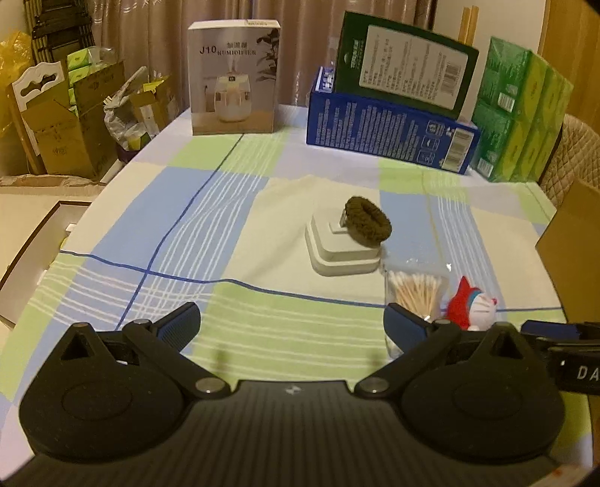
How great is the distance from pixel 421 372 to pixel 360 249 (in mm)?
173

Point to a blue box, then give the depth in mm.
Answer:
(390, 131), 380 mm

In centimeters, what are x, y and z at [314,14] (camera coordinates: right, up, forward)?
(10.1, 103.5, 99.0)

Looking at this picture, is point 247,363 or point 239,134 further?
point 239,134

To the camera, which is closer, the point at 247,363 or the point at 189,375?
the point at 189,375

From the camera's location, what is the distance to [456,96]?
1.055 ft

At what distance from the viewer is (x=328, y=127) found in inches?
15.46

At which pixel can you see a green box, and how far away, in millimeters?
(405, 67), 311 millimeters

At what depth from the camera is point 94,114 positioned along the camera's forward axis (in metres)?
0.739

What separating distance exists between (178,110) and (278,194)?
2.866ft

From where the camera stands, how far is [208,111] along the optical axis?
390mm

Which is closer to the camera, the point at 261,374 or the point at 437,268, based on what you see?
the point at 261,374

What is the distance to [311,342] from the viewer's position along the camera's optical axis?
19.8cm

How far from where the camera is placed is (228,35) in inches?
12.11

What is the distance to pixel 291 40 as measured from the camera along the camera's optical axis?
1.087 m

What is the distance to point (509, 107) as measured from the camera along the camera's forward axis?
0.320 metres

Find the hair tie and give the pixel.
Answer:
[369,221]

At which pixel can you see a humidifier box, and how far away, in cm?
[234, 77], 35.7 cm

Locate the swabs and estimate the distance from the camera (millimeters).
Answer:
(416, 290), 216 millimeters

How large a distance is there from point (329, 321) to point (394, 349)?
5.7cm

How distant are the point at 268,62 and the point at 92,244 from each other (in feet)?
1.093

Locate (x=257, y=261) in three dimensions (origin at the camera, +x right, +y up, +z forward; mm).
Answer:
(-32, -21, 248)
